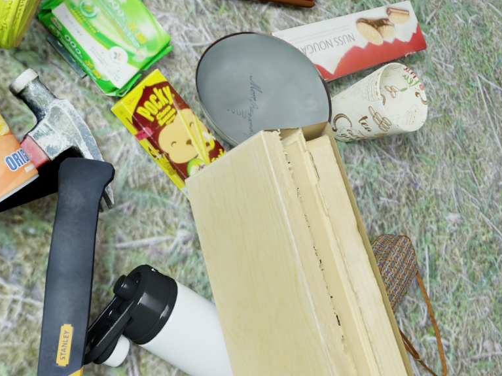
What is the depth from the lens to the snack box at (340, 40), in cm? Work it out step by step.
Edge pixels: (275, 36), (411, 5)
Actual size across the view ≈ 17.7 cm
Size in pixels = √((411 − 275)² + (36 − 5)²) = 139 px
Focal length ≈ 600 px
Distance = focal length × actual size / size in pixels = 600 × 17.7 / 139 = 76.4 cm
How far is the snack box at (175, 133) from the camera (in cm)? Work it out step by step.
Edge pixels: (132, 89), (201, 169)
Actual size across the view ≈ 10.7 cm
Size in pixels = √((201 − 132)² + (169 − 89)²) = 106 px
Distance = focal length × actual size / size in pixels = 600 × 10.7 / 106 = 60.6 cm
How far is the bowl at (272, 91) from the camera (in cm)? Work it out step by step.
Edge pixels: (199, 100), (316, 67)
Actual size across the view ≈ 12.9 cm
Size in pixels = √((316 − 199)² + (100 − 67)²) = 122 px
Distance = focal length × actual size / size in pixels = 600 × 12.9 / 122 = 63.4 cm
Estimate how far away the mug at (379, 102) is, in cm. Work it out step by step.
Edge pixels: (331, 102), (427, 102)
Actual size across the view ≈ 11.6 cm
Size in pixels = 427 − 331 = 96 px
Distance = focal length × actual size / size in pixels = 600 × 11.6 / 96 = 72.5 cm
